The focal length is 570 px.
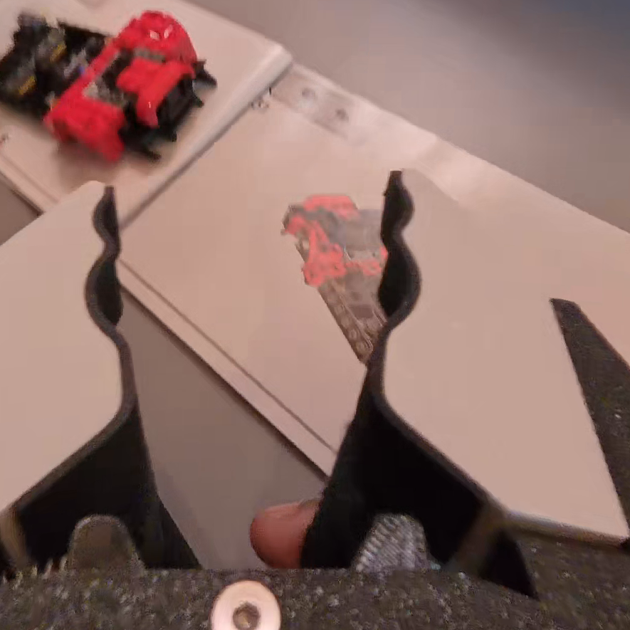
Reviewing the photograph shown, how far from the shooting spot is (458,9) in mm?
255

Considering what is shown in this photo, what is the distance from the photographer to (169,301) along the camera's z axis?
216 millimetres

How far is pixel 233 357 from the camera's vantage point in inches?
8.10

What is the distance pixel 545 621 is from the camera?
0.057 meters

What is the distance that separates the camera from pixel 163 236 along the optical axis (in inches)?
8.89

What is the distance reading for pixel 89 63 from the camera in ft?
0.812
